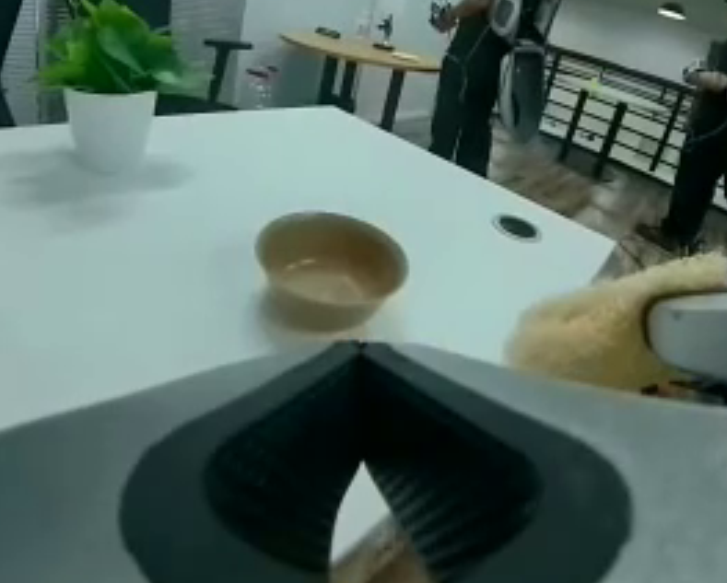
* **the surface at (623, 172) rearward offset from the surface at (40, 291):** 324.1 centimeters
* **range the surface at (617, 48) to the surface at (167, 111):** 423.9 centimeters
* **depth reading for the surface at (584, 462):** 6.5 centimeters
